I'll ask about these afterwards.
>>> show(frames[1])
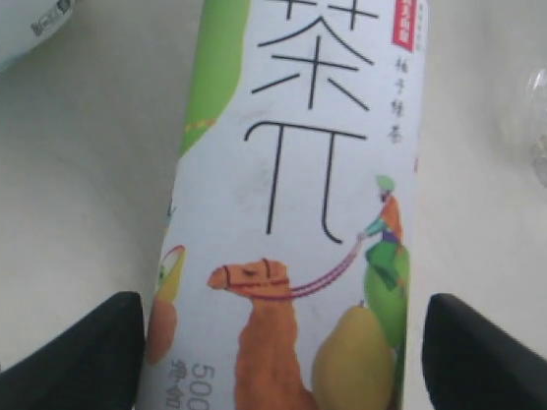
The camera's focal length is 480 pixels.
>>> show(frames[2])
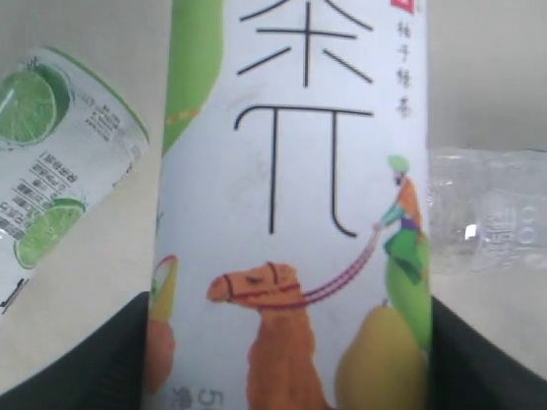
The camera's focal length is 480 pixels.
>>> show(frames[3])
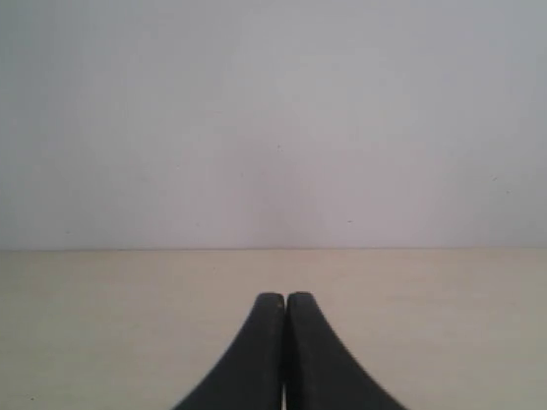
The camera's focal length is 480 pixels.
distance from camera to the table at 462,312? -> Approx. 538 mm
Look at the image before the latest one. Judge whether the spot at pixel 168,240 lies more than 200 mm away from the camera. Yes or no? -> No
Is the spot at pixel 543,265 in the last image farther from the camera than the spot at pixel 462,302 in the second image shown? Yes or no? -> Yes
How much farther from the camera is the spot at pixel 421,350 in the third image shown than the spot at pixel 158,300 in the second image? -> 395 mm
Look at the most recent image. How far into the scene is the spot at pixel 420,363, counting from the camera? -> Approx. 469 mm
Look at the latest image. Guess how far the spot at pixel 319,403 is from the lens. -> Approx. 72 mm
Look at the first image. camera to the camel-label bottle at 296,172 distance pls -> Approx. 105 mm
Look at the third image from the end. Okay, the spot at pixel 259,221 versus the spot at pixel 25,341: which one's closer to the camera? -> The spot at pixel 259,221
